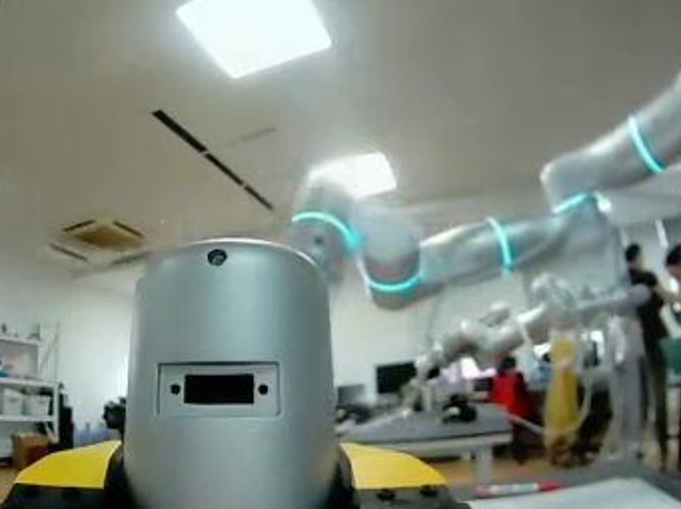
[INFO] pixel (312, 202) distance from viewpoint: 26.2in
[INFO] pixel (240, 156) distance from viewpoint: 120.1in
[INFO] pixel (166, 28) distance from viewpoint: 71.2in
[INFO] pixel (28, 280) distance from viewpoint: 157.8in
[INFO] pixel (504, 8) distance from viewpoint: 75.7in
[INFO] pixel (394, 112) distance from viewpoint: 109.1in
